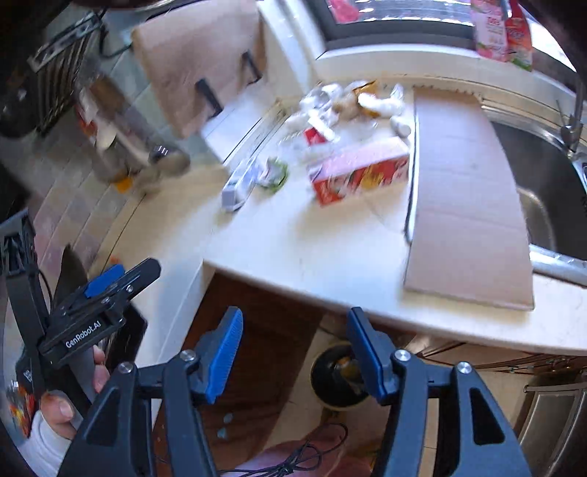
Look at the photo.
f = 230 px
- Can you tell how far the flat cardboard located at column 466, row 191 is from the camera?
(A) 10.9cm (B) 44.6cm (C) 22.0cm
- (C)
- In this photo, does the point at column 371, row 217 lie less than 13cm from the point the shot was taken from?
(A) Yes (B) No
- (B)
- need distance the point at column 209, row 366 to the flat cardboard located at column 466, row 191
(A) 6.8cm (B) 31.7cm (C) 14.7cm
- (B)
